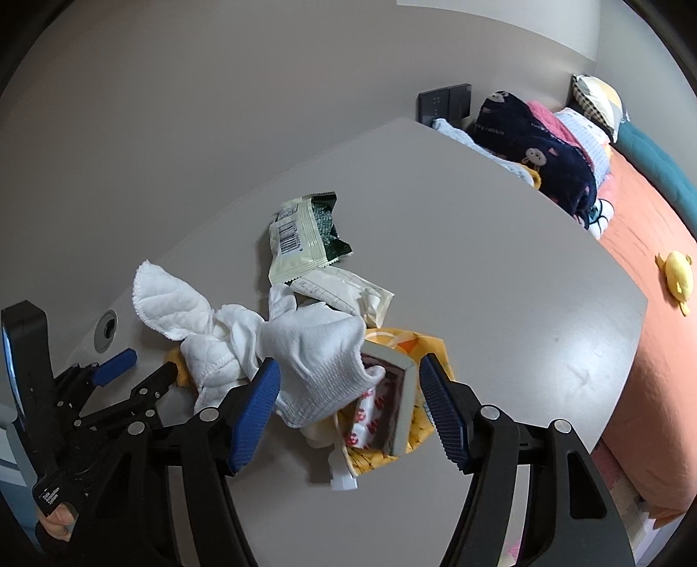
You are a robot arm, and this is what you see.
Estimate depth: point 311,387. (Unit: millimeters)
135
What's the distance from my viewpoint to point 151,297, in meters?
0.157
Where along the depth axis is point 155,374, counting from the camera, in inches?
6.4
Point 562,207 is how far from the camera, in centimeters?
36.5
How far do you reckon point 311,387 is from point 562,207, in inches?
20.6
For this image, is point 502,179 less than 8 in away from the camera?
No
